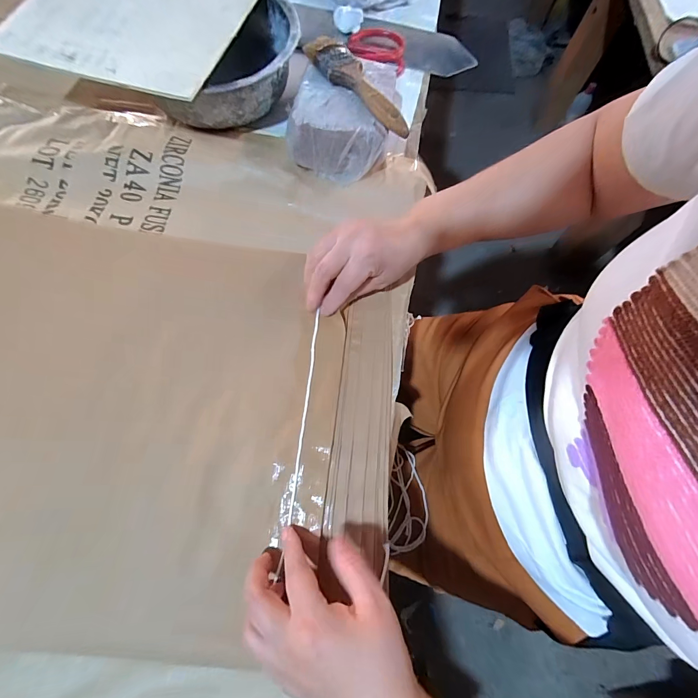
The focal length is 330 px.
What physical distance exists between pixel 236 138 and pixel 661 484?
0.524m

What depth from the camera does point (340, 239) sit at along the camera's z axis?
301mm

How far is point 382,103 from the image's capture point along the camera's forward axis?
36.7 centimetres

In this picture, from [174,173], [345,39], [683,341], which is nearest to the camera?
[683,341]

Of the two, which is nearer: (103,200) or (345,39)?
(103,200)

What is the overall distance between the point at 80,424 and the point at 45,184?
321 mm

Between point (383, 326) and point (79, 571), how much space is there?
33.0 cm

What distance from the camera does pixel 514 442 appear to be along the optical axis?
290mm

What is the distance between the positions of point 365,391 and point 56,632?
0.299m

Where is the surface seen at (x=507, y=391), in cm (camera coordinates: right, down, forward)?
(15.0, 4.0, 31.3)

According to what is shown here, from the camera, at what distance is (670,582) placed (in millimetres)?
152

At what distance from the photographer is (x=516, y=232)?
347 mm

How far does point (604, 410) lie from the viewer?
0.191 metres

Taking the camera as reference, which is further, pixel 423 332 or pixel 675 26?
pixel 675 26

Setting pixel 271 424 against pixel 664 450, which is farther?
pixel 271 424

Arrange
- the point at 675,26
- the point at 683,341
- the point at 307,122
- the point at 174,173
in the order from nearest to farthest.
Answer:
the point at 683,341 < the point at 307,122 < the point at 174,173 < the point at 675,26

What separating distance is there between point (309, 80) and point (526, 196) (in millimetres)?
291

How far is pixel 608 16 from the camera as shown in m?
1.039

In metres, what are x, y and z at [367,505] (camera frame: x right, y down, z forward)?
(0.017, 0.140, 0.297)

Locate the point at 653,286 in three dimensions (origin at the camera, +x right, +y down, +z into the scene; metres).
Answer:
(0.160, -0.033, 0.174)

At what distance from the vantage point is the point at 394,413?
0.334 m

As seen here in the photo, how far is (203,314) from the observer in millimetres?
321
